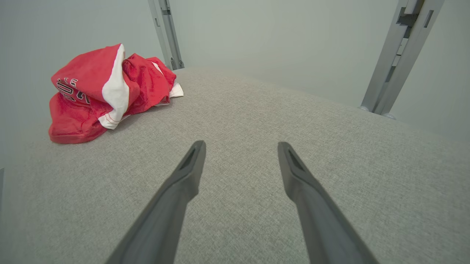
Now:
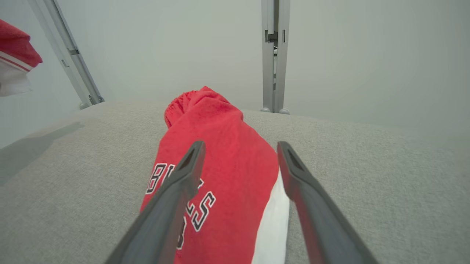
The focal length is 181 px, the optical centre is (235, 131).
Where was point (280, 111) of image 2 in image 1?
[383, 115]
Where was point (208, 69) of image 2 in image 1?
[304, 47]
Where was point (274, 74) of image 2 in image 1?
[392, 67]
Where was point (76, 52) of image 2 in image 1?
[168, 12]
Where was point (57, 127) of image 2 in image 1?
hidden
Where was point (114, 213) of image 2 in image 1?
[214, 219]
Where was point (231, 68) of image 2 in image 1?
[336, 50]
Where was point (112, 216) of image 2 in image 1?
[213, 223]
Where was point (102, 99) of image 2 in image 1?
[182, 63]
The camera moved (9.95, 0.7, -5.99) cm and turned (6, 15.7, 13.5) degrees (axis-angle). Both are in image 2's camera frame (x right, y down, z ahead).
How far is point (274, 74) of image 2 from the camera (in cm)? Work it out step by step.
Same point in image 1: (392, 67)
Lens distortion: too large to triangulate
Estimated depth ≈ 63.0 cm
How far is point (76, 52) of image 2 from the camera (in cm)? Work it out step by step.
Same point in image 1: (168, 12)
Lens distortion: too large to triangulate
Estimated depth ≈ 89.7 cm
